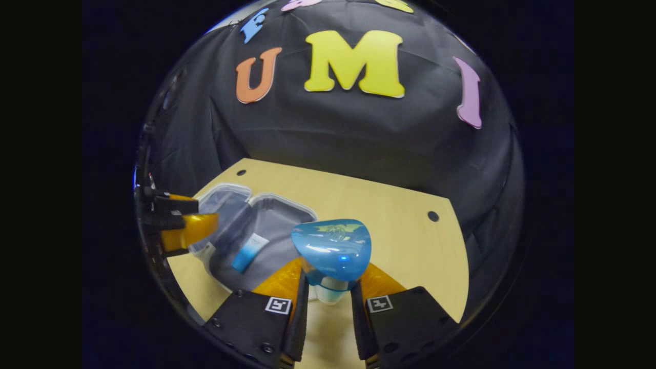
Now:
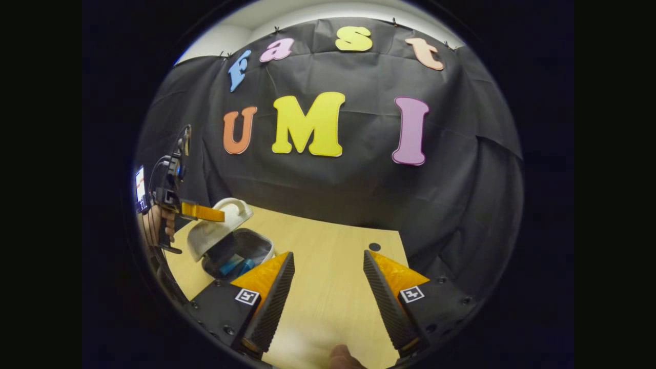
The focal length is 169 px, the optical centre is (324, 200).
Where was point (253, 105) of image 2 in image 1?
[276, 46]
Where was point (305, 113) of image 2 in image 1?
[352, 46]
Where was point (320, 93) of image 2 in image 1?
[369, 30]
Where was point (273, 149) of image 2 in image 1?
[307, 87]
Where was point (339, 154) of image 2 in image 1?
[401, 95]
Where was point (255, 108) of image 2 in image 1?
[279, 49]
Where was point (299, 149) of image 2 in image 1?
[345, 86]
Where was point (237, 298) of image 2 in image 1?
on the gripper
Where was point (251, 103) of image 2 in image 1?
[272, 46]
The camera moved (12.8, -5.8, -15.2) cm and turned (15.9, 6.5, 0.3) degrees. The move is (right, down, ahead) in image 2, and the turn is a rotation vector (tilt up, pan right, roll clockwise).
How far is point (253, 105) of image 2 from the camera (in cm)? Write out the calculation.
In image 1: (276, 46)
Lens distortion: too large to triangulate
Depth ~ 74.2 cm
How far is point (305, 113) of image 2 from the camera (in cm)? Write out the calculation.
In image 1: (352, 46)
Lens distortion: too large to triangulate
Depth ~ 67.7 cm
